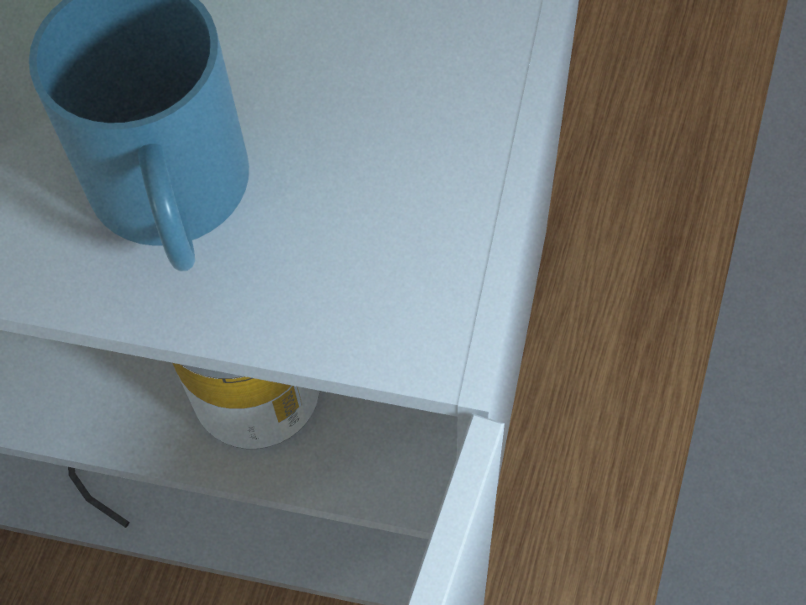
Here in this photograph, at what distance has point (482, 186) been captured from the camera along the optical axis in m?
0.59

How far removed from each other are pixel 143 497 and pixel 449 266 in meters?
0.45

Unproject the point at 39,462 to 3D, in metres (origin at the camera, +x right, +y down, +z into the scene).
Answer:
(-0.264, 0.116, 0.949)

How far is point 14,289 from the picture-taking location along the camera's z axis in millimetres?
572

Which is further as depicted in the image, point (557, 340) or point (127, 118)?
point (557, 340)

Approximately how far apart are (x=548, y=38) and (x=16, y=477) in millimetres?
537

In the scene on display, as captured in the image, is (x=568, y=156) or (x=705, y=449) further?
(x=705, y=449)

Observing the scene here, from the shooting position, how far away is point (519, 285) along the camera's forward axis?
63.6 cm

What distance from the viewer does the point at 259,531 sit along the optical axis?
3.024 ft

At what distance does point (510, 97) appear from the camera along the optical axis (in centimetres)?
61.0

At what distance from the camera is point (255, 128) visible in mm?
606

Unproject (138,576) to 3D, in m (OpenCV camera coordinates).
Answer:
(-0.187, 0.194, 0.923)

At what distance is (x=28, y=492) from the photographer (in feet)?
3.08

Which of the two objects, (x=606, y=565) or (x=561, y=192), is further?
(x=561, y=192)

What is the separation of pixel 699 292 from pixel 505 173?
18.08 inches

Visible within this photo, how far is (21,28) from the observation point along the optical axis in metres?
0.64

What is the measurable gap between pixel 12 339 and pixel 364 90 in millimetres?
296

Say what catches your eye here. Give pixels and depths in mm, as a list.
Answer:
- mug [138, 82]: 588 mm
